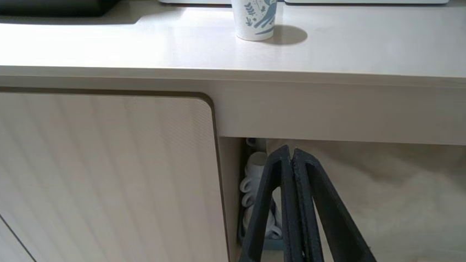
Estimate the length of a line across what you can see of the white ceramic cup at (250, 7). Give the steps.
Physical span ≈ 5.7 cm
Opposite edges: (232, 7), (276, 7)
Span in the image = 276 - 232 = 44 px
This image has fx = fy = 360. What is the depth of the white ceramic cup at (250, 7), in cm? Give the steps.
Distance = focal length * physical span / span in the image = 360 * 5.7 / 44 = 46.6 cm
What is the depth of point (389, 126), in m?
0.478
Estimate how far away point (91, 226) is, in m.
0.636
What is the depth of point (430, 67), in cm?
43.4
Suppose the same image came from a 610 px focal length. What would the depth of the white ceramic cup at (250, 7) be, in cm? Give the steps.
Distance = focal length * physical span / span in the image = 610 * 5.7 / 44 = 79.0 cm
